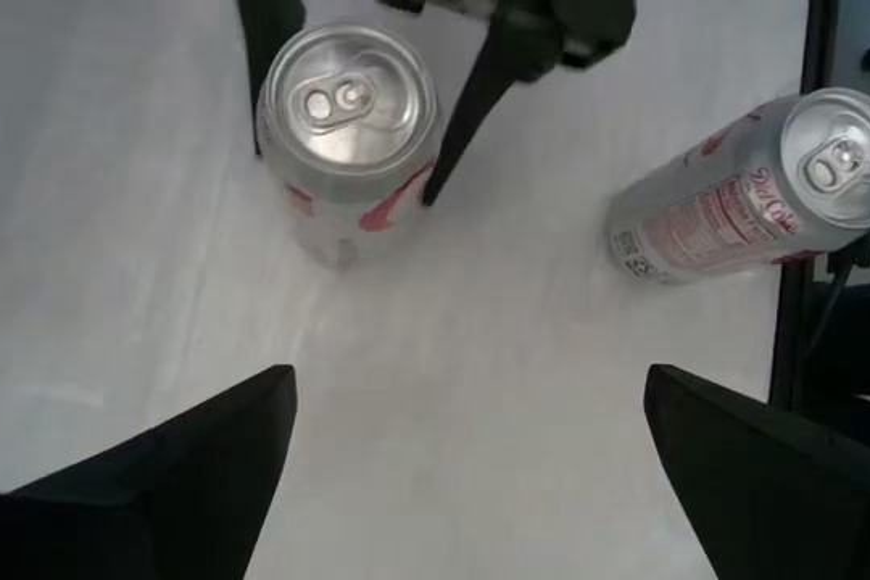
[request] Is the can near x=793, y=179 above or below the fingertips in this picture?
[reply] above
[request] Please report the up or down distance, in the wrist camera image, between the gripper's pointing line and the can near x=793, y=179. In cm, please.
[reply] up 3 centimeters
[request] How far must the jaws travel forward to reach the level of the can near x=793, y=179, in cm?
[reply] 10 centimeters
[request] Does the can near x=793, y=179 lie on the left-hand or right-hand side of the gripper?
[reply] right
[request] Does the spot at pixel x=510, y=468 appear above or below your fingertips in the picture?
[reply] below
